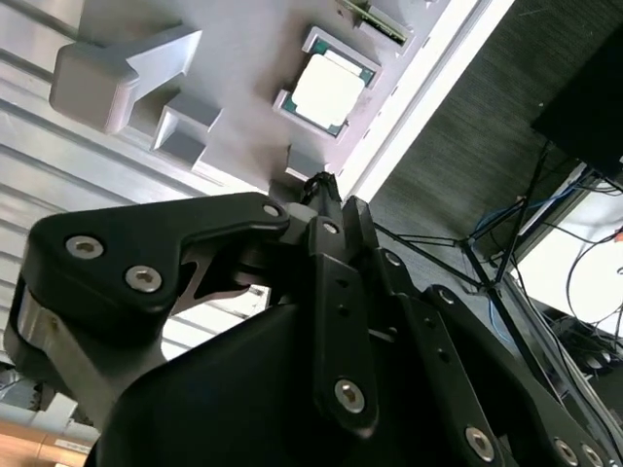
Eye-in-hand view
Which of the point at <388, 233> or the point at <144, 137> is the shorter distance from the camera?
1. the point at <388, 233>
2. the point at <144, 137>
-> 2. the point at <144, 137>
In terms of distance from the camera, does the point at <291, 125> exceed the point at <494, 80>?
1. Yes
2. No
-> 2. No
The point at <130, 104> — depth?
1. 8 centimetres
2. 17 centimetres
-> 2. 17 centimetres
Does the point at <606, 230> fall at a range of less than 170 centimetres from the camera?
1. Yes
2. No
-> 1. Yes
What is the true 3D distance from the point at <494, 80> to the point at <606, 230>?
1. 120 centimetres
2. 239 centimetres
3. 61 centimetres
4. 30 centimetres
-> 3. 61 centimetres
